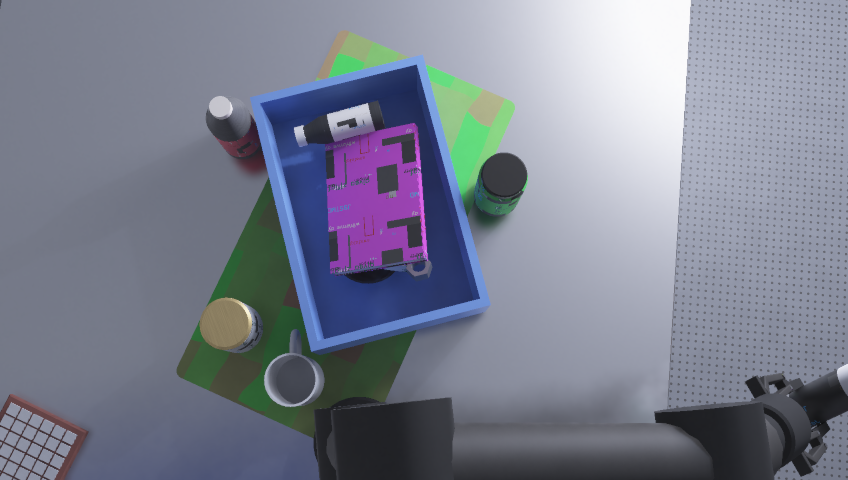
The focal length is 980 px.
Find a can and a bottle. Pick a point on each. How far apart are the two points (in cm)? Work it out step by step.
Can: pixel (231, 325), depth ~ 137.8 cm
Bottle: pixel (341, 125), depth ~ 143.0 cm
Gap in the image plane ~ 32.5 cm
Depth gap = 143.0 - 137.8 = 5.2 cm
Total distance = sqrt(gap in the image plane**2 + depth gap**2) = sqrt(32.5**2 + 5.2**2) = 32.9 cm
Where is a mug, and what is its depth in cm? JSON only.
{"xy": [294, 376], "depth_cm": 147.2}
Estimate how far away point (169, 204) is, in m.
1.518
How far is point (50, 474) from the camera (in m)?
1.436
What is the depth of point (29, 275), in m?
1.499
